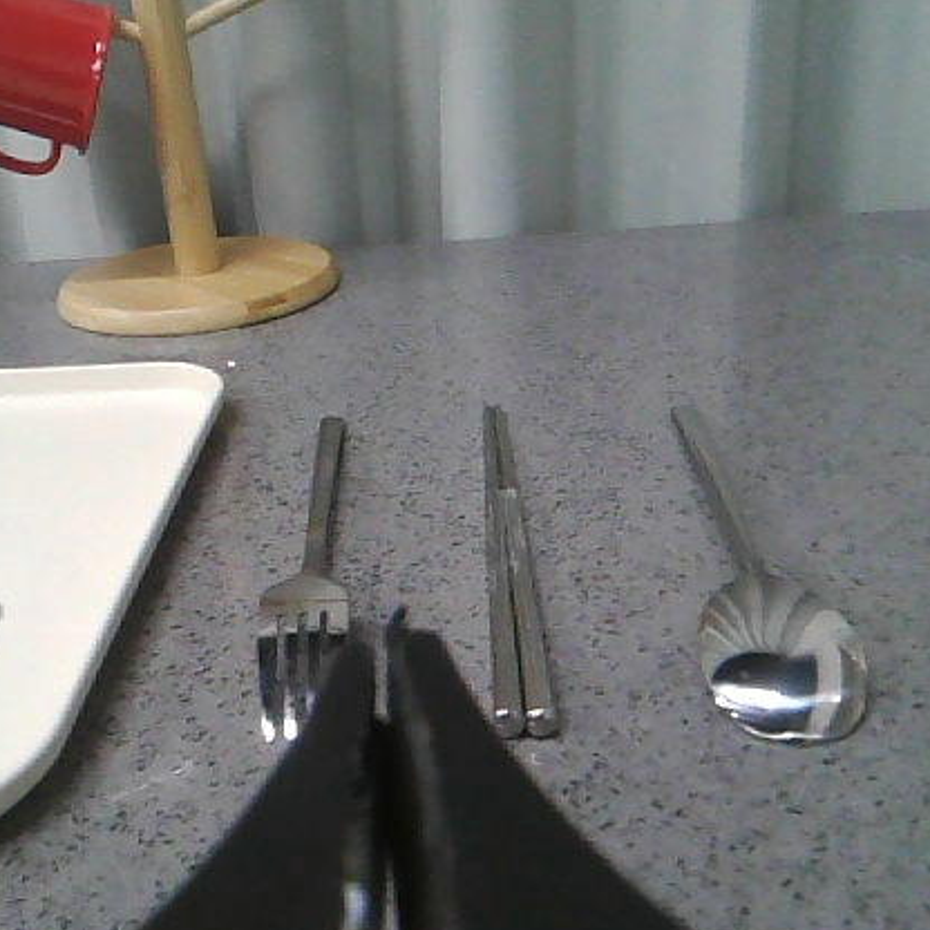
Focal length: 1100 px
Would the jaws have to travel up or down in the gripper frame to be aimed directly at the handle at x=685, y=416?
Shift down.
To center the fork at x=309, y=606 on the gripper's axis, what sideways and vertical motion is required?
Go 0.8 in to the left and 2.9 in down.
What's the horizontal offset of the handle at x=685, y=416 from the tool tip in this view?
Maybe 4.3 in to the right.
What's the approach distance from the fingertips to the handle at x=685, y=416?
Approximately 11.0 in.
